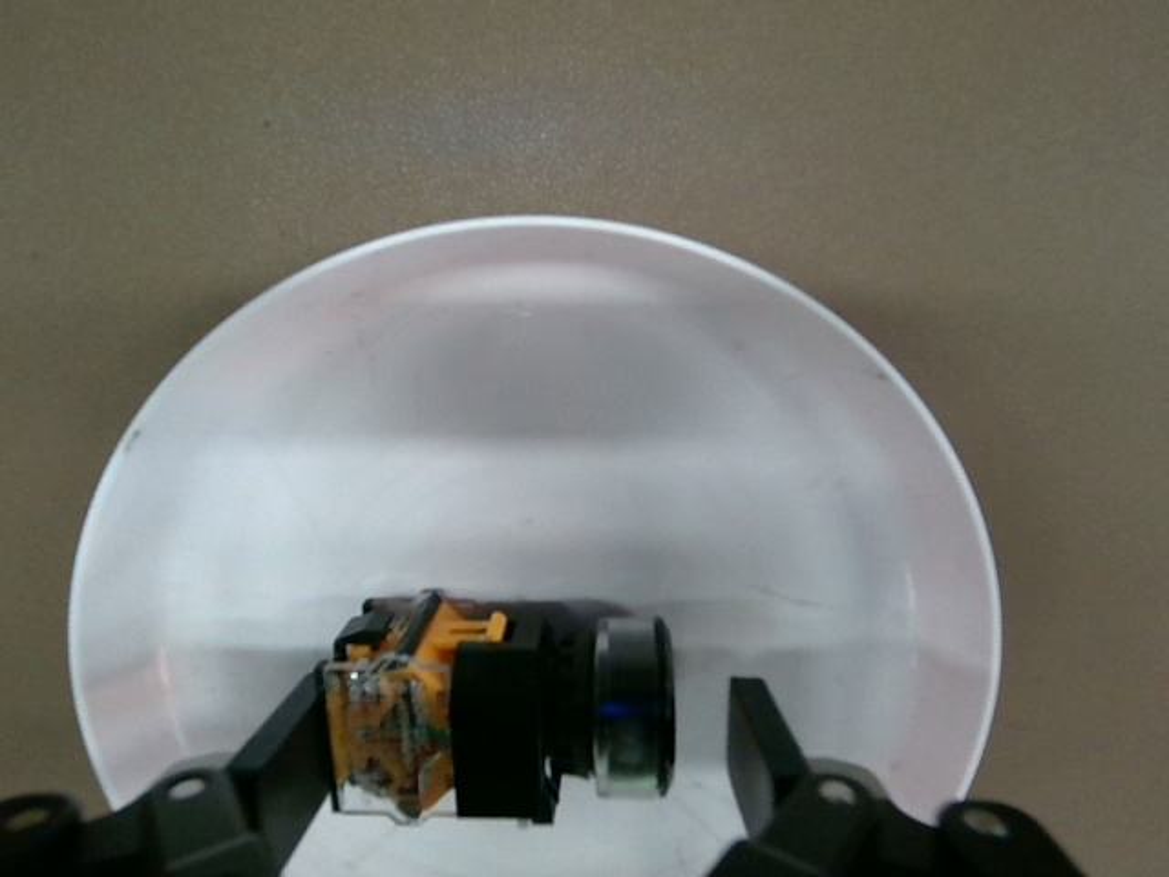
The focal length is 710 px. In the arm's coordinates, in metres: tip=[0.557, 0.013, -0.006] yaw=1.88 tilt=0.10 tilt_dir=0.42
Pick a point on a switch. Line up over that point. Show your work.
Switch: at (486, 722)
Where the gripper would land: (542, 698)
Gap right in the image ≈ -0.008 m
Gap up in the image ≈ 0.016 m (measured in the arm's xy plane; from this camera angle, the point appears below the landing spot)
Image right, in the arm's axes = (cos(yaw), sin(yaw)) = (cos(1.88), sin(1.88)) = (-0.304, 0.953)
Image up, in the arm's axes = (-sin(yaw), cos(yaw)) = (-0.953, -0.304)
Move = gap right * image right + gap up * image up = -0.008 * (-0.304, 0.953) + 0.016 * (-0.953, -0.304) = (-0.013, -0.012) m
New position = tip + move = (0.557, 0.013) + (-0.013, -0.012) = (0.544, 0.001) m
Length of the move = sqrt((-0.013)^2 + (-0.012)^2) = 0.018 m
Lined up already (within 0.02 m)? 0.018 < 0.02, so yes
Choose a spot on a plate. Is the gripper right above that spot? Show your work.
Plate: at (547, 404)
Where the gripper would land: (542, 698)
Gap right in the image ≈ 0.004 m
Gap up in the image ≈ 0.070 m
Image right, in the arm's axes = (cos(yaw), sin(yaw)) = (cos(1.88), sin(1.88)) = (-0.304, 0.953)
Image up, in the arm's axes = (-sin(yaw), cos(yaw)) = (-0.953, -0.304)
Move = gap right * image right + gap up * image up = 0.004 * (-0.304, 0.953) + 0.070 * (-0.953, -0.304) = (-0.068, -0.017) m
New position = tip + move = (0.557, 0.013) + (-0.068, -0.017) = (0.489, -0.004) m
Length of the move = sqrt((-0.068)^2 + (-0.017)^2) = 0.070 m
Lined up (within 0.02 m)? 0.070 >= 0.02, so no
